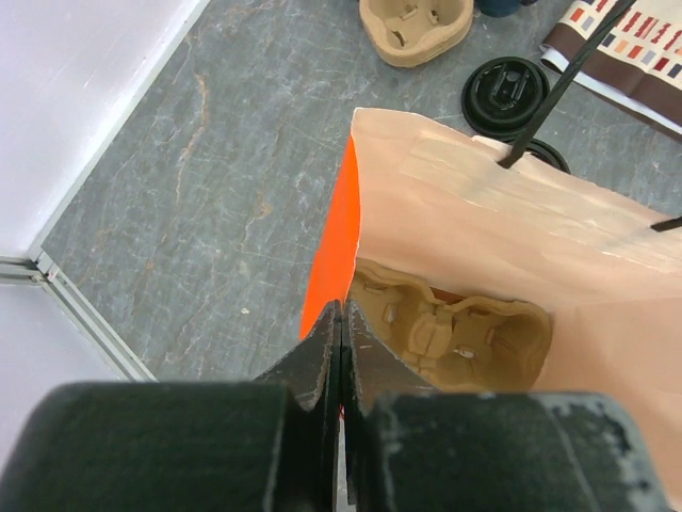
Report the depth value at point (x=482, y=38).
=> It's about 464 millimetres away.
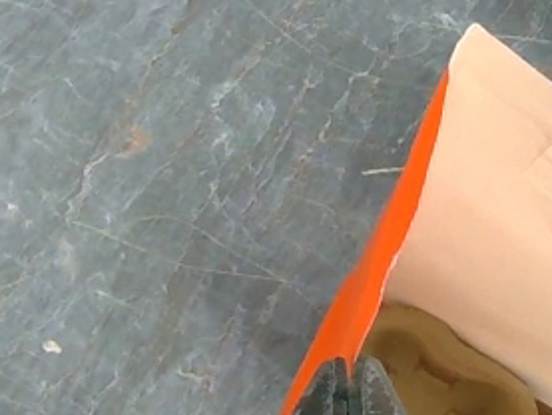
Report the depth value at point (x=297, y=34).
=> It's about 466 millimetres away.
